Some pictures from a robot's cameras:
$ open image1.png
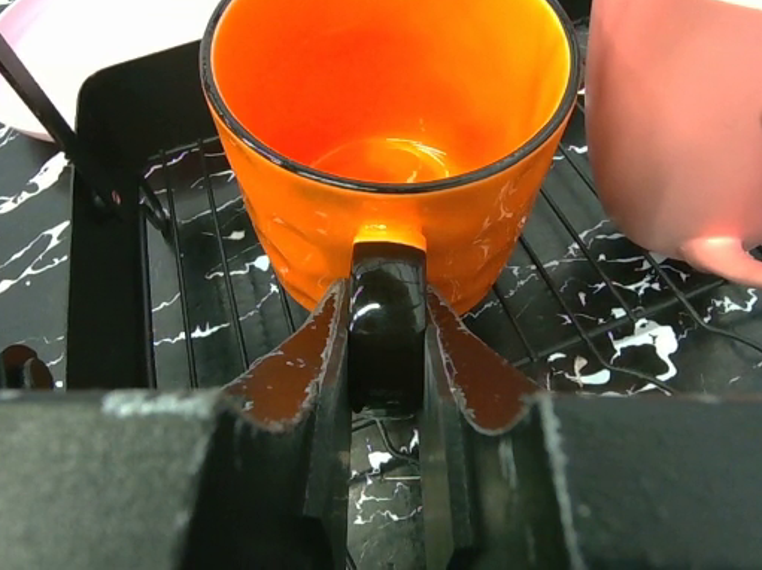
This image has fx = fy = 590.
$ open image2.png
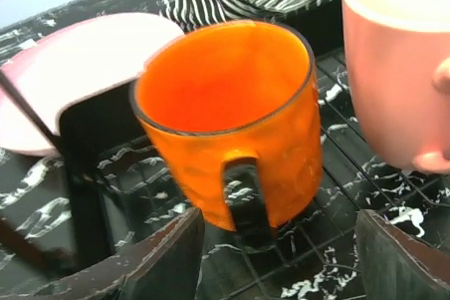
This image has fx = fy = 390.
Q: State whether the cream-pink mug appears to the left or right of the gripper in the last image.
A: right
